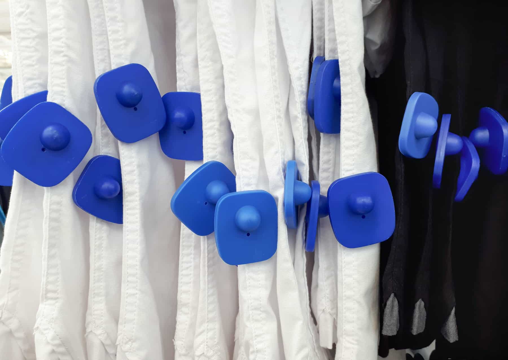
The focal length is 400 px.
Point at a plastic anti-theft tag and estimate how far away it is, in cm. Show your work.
Position in the image: (130, 103)
Edge pixels: (114, 69), (146, 136)
Size in pixels = √((146 − 114)² + (136 − 69)²) = 74 px
Real size ≈ 5.4 cm
Distance from the camera = focal length × real size ÷ size in pixels = 400 × 5.4 ÷ 74 = 29.2 cm
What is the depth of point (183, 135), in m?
0.308
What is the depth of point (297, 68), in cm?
27.7
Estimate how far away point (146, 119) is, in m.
0.297
